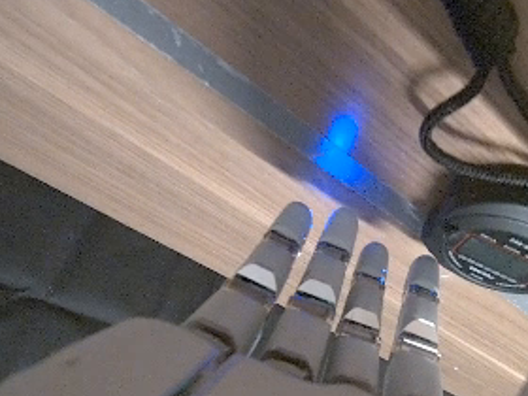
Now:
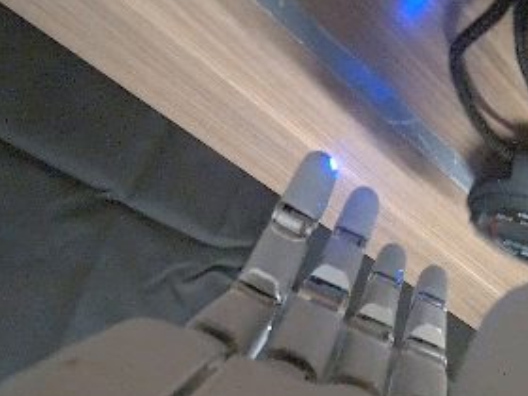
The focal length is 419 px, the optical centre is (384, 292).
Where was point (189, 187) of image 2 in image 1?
[120, 276]
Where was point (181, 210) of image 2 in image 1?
[112, 301]
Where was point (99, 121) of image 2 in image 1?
[16, 218]
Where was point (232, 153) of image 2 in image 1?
[164, 234]
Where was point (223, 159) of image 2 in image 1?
[157, 244]
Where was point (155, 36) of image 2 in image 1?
[65, 113]
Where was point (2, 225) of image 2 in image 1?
out of view
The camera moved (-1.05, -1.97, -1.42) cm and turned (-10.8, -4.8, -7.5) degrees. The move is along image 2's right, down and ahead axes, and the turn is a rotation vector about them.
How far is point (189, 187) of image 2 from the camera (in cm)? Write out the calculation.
Match in image 1: (120, 276)
Lens distortion: small, but non-square pixels can throw off triangulation
Estimated depth ≈ 36.2 cm
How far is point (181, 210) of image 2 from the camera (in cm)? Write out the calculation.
Match in image 1: (112, 301)
Lens distortion: small, but non-square pixels can throw off triangulation
Estimated depth ≈ 36.0 cm
